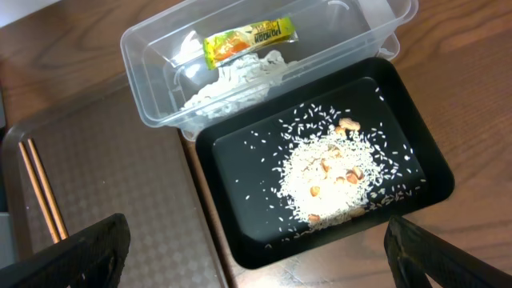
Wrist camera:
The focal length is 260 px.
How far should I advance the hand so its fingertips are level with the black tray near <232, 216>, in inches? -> 8.3 inches
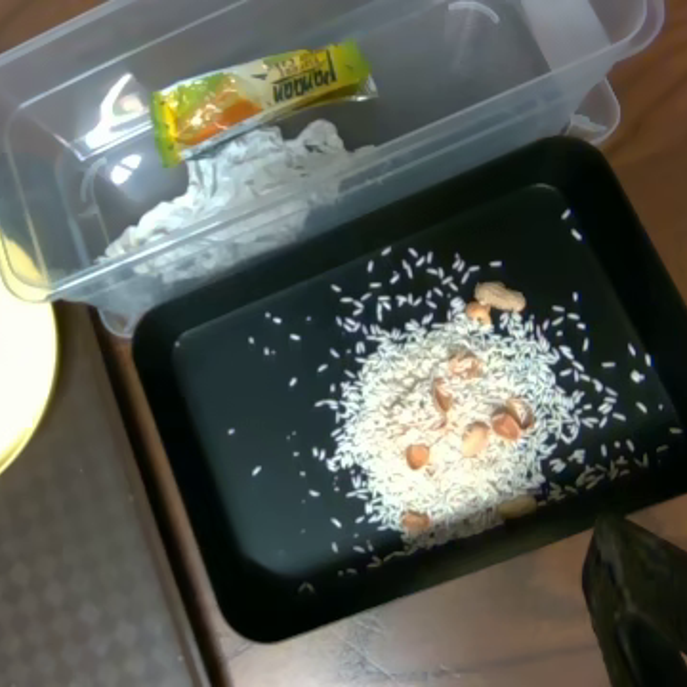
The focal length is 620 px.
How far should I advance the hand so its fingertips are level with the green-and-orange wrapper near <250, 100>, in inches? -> 12.6 inches
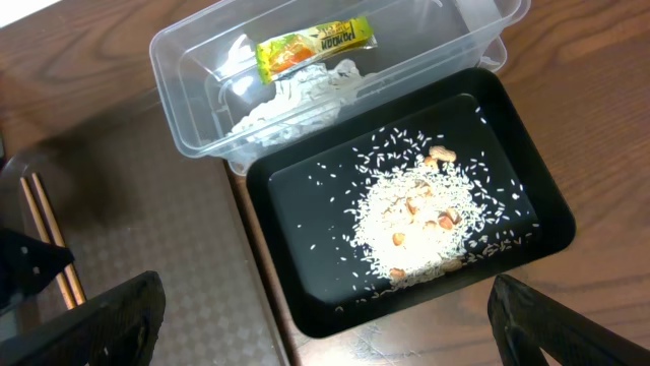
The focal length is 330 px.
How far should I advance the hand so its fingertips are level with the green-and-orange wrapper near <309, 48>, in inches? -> 12.6 inches
